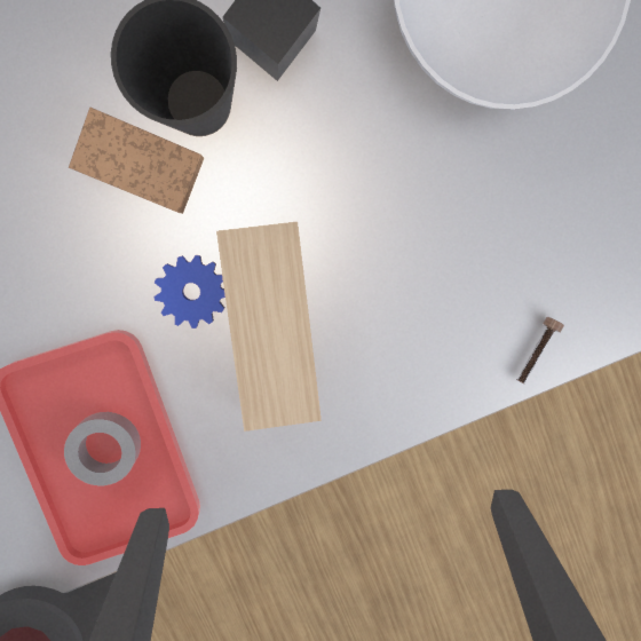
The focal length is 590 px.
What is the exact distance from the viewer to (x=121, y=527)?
477 millimetres

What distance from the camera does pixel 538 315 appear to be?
0.48 metres

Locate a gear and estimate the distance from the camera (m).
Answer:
[179,298], 0.446 m

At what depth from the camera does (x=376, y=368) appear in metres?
0.48

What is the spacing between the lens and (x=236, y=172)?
0.45 meters

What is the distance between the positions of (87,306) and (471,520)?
99.6 centimetres

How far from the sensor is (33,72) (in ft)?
1.39

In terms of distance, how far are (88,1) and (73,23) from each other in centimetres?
1.8

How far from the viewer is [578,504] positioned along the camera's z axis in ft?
4.03

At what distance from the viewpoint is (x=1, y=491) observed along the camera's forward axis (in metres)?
0.47

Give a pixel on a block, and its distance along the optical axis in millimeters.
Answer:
(269, 325), 416 millimeters

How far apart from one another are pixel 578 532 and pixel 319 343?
40.53 inches

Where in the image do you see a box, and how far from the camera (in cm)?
(136, 160), 41.7 cm

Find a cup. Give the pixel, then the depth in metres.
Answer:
[176, 64], 0.409 metres

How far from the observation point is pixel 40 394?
1.494ft

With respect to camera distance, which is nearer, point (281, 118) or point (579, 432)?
point (281, 118)

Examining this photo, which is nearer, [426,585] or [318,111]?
[318,111]

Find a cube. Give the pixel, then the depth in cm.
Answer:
(271, 30), 39.0 cm

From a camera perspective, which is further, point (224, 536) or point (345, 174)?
point (224, 536)

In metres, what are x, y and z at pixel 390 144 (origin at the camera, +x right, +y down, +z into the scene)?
(0.054, -0.134, 0.452)

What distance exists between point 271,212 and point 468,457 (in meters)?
0.89

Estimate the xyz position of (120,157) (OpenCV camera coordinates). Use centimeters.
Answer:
(-14.0, -11.4, 41.5)

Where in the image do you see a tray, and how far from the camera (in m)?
(58, 406), 0.458 m
